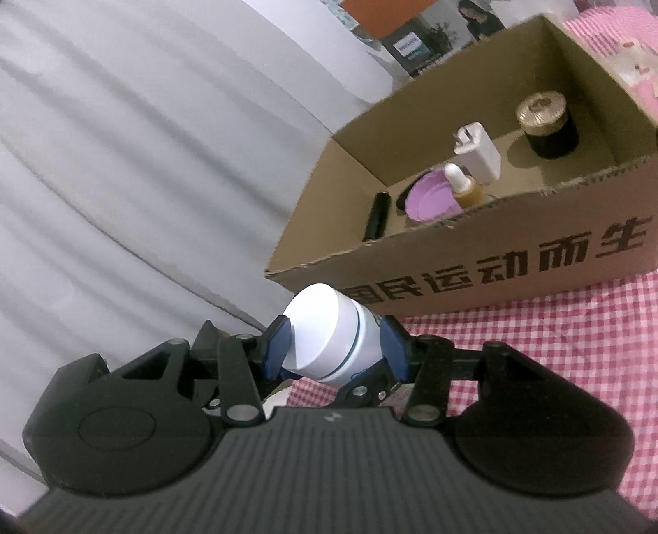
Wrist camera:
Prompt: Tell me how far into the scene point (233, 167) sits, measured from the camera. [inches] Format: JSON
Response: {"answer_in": 43.7}

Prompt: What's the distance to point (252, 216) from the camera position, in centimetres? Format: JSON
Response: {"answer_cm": 116.2}

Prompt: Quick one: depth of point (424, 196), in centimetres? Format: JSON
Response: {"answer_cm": 34.5}

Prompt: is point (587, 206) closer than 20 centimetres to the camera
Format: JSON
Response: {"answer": true}

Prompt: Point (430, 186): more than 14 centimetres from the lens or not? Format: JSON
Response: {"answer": true}

